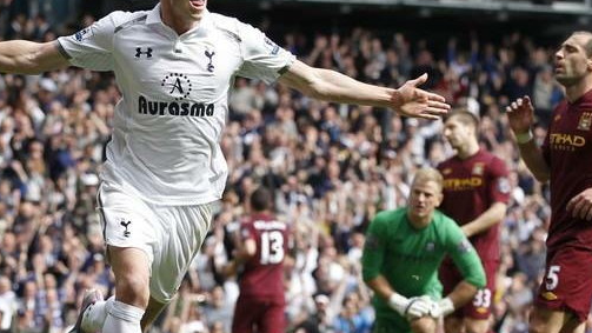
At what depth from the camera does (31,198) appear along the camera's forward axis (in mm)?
23111

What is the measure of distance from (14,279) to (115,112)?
1035cm

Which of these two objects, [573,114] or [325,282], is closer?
[573,114]

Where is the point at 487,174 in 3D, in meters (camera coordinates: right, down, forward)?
(1.59, 0.07, 15.15)

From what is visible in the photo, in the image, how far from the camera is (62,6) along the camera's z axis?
1257 inches

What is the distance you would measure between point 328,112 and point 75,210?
20.6ft

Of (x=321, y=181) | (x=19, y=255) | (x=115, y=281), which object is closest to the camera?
(x=115, y=281)

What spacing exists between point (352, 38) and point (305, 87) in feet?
72.5

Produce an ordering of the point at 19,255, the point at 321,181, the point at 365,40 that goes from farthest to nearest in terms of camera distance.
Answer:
1. the point at 365,40
2. the point at 321,181
3. the point at 19,255

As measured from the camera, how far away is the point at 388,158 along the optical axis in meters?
27.4

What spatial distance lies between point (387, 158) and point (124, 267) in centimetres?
1721

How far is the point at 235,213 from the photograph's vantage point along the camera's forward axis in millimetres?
23256

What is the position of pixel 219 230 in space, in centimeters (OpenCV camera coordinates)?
(-95, 79, 2265)

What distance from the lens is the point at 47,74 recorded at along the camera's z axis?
26.5 m

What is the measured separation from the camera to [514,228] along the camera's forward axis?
1037 inches

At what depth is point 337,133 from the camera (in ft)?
91.4

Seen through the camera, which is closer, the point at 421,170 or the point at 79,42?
the point at 79,42

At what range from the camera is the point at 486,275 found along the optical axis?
606 inches

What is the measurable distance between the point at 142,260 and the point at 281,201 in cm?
1438

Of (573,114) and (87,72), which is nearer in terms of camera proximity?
(573,114)

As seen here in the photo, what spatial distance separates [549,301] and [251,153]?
13.6 m

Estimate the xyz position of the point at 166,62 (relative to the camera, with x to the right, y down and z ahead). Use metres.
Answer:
(-0.75, -0.60, 10.53)

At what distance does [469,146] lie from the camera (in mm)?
15165
